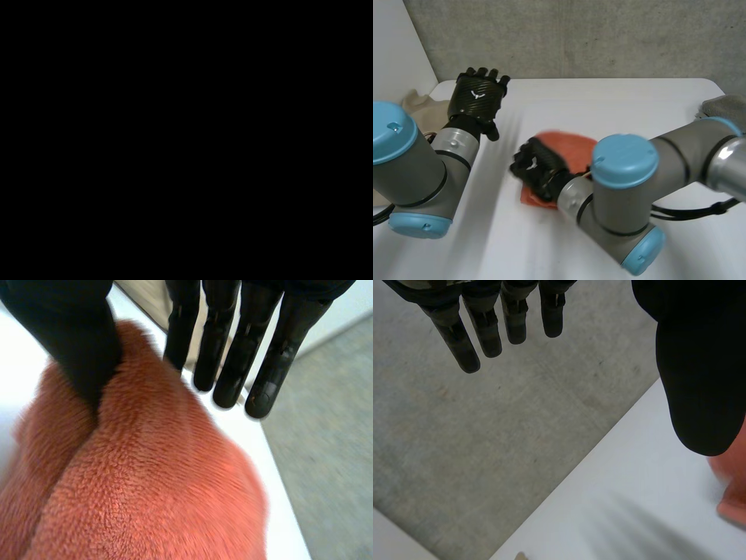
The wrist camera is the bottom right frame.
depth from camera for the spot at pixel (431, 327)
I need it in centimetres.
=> Approximately 59.1 cm.
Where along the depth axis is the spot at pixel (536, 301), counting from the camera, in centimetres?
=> That's 65.1 cm.
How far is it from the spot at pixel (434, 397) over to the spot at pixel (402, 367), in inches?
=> approx 4.2 in
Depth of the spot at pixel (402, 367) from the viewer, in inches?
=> Roughly 22.8 in.
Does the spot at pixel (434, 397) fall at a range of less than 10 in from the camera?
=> no
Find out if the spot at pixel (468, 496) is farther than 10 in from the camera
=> yes
